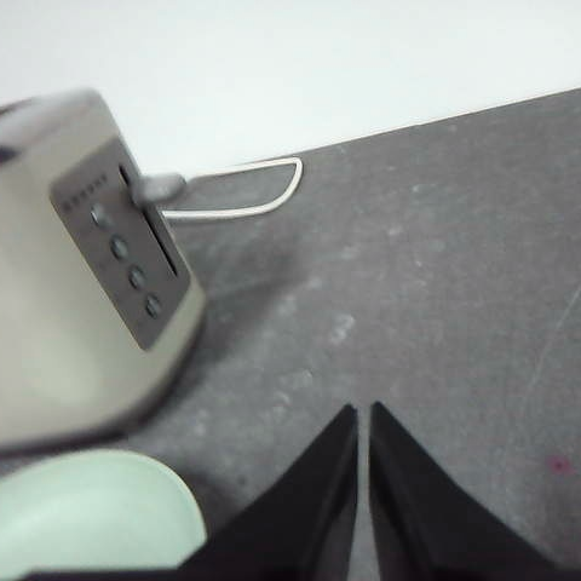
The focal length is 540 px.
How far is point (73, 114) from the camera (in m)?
0.306
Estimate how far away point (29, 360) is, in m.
0.297
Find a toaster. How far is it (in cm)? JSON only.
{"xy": [86, 301], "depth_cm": 29.8}
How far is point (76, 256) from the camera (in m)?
0.292
